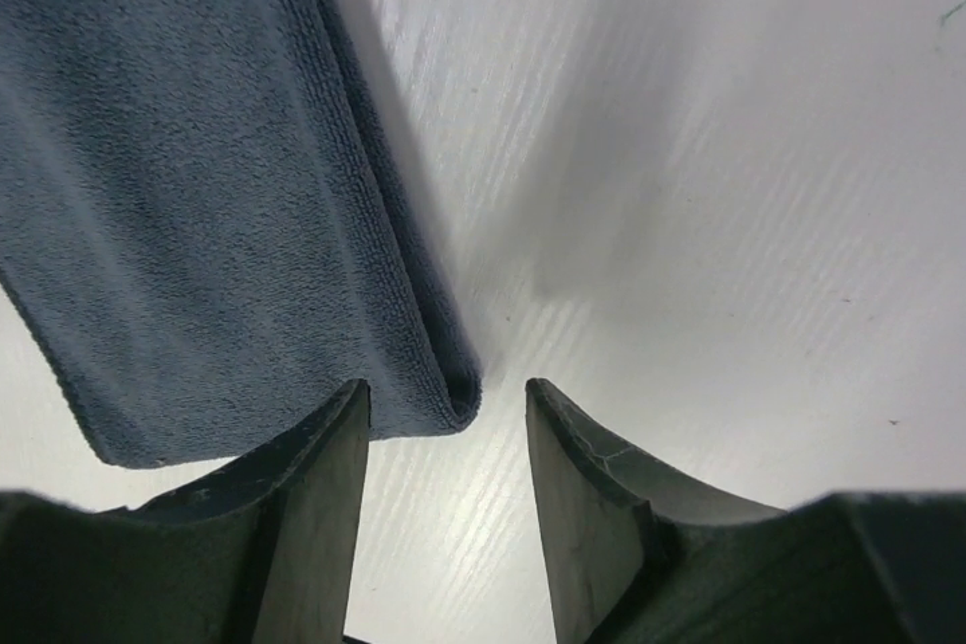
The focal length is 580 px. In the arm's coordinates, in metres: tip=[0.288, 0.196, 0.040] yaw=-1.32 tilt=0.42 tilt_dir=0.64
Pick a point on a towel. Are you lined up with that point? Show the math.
Towel: pixel (140, 137)
Going straight down, the gripper lands at: (465, 326)
Offset right in the picture ≈ -0.089 m
Offset up in the picture ≈ 0.056 m
Picture right, in the arm's axes = (cos(yaw), sin(yaw)) = (cos(-1.32), sin(-1.32)) = (0.248, -0.969)
Picture up, in the arm's axes = (-sin(yaw), cos(yaw)) = (0.969, 0.248)
Move = offset right * picture right + offset up * picture up = -0.089 * (0.248, -0.969) + 0.056 * (0.969, 0.248) = (0.032, 0.100) m
Target = tip + move = (0.288, 0.196) + (0.032, 0.100) = (0.320, 0.296) m
Distance to move = sqrt(0.032^2 + 0.100^2) = 0.105 m
Lined up (within 0.02 m)? 0.105 >= 0.02, so no
